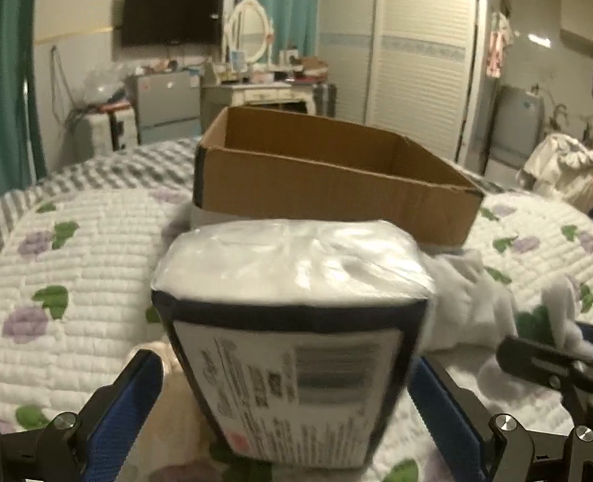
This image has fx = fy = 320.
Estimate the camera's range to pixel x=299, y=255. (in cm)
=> 9.2 centimeters
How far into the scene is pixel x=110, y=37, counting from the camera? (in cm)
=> 140.9 centimeters
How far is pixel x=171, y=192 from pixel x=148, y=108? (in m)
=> 1.467 meters
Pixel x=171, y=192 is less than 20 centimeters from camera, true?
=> No
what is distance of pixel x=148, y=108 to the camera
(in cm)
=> 148.9 centimeters
